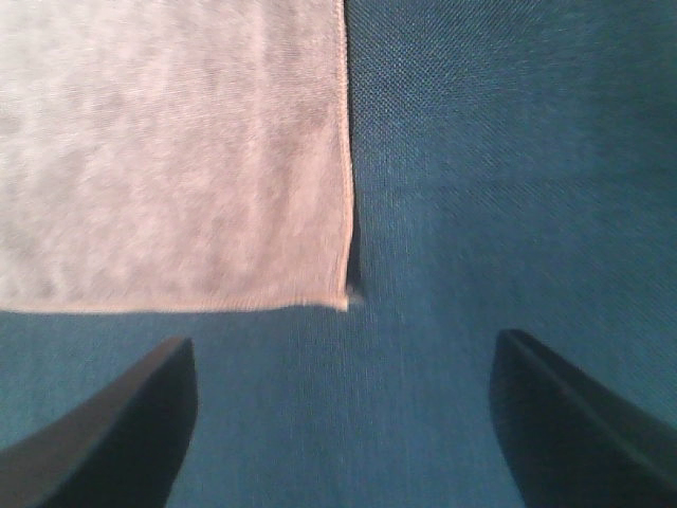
**Question:** Which of these two is further from the camera: the spot at [222, 415], the spot at [529, 345]?
**Answer:** That's the spot at [222, 415].

**Question:** Which of these two is further from the camera: the spot at [152, 103], the spot at [496, 388]?
**Answer:** That's the spot at [152, 103].

**Question:** Which of these two is further from the camera: the spot at [69, 360], the spot at [646, 200]?
**Answer:** That's the spot at [69, 360].

**Question:** Say the depth of the spot at [434, 137]. Measure in centimetres.
**Answer:** Roughly 26.3 centimeters from the viewpoint.

